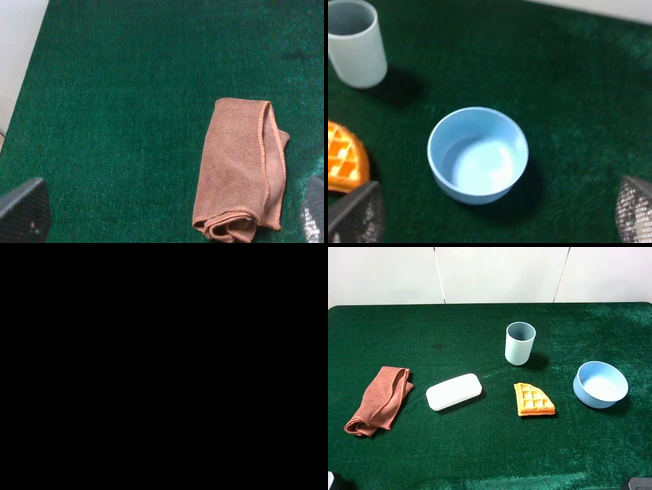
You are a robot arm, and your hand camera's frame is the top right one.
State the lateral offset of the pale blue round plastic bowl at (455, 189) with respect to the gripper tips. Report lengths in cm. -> It comes to 3.9 cm left.
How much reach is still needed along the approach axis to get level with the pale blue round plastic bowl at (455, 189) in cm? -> 17.1 cm ahead.
